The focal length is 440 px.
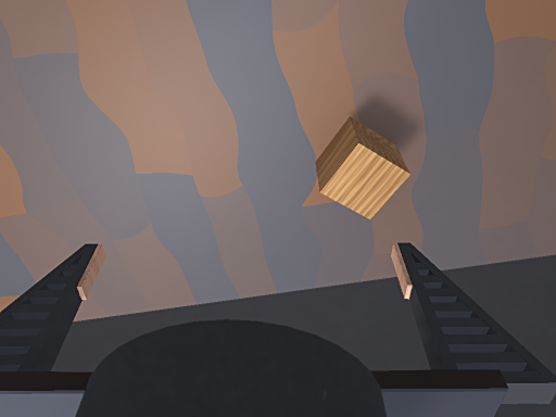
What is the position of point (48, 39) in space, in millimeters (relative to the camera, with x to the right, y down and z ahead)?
(-181, -133, 350)

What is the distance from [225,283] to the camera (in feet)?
1.63

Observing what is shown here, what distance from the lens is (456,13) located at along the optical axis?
13.36 inches

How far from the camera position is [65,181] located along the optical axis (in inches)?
16.63

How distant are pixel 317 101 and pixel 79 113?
205 mm

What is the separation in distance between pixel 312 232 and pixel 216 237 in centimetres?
9.9

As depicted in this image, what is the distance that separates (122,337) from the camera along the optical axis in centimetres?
161.1

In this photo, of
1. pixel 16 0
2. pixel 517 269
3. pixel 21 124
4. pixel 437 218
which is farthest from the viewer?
pixel 517 269

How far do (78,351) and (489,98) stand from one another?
5.560 ft

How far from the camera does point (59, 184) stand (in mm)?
424

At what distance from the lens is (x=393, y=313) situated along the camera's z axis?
5.063 ft

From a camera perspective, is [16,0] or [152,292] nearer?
[16,0]

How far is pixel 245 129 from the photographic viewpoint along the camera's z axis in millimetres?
393

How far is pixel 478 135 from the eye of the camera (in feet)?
1.30

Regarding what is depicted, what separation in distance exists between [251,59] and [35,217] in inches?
10.69

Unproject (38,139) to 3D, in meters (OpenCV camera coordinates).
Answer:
(-0.214, -0.062, 0.398)

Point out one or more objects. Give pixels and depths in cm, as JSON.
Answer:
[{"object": "block", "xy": [361, 168], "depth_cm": 35.5}]

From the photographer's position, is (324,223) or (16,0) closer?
(16,0)
